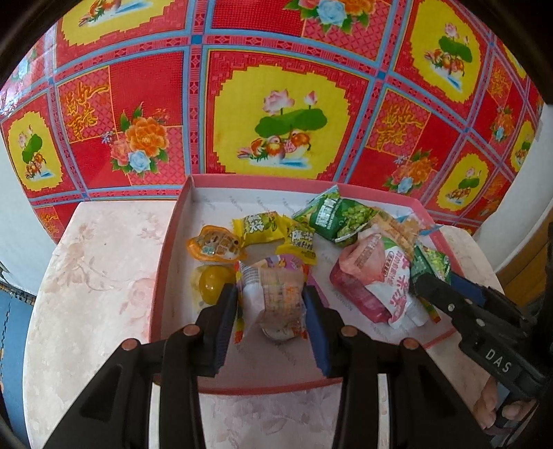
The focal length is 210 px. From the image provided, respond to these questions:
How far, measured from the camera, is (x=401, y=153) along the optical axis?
182 mm

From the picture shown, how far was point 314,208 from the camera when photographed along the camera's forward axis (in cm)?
18.9

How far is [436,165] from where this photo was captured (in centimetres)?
19.0

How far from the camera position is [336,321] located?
0.271ft

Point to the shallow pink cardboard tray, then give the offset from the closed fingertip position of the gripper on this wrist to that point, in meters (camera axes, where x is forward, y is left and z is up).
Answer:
[166,263], offset (-0.004, 0.066, 0.017)

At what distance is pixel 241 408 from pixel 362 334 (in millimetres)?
88

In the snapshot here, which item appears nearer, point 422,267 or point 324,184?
point 422,267

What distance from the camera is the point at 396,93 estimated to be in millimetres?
131

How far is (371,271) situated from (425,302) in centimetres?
7.5

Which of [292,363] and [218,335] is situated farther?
[292,363]

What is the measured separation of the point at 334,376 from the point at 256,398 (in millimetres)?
70

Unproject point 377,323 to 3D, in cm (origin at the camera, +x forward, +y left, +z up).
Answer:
(14.4, -9.0, -7.2)

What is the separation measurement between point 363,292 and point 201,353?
0.12 meters

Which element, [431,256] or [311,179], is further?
[311,179]

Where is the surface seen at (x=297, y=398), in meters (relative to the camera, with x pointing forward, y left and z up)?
(0.104, -0.019, -0.104)

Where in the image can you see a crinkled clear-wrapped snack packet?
[273, 297]

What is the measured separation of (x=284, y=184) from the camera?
0.20 metres

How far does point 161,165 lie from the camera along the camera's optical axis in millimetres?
173

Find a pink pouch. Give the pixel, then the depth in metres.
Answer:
(377,276), 0.136 metres

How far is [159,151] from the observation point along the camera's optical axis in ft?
0.53
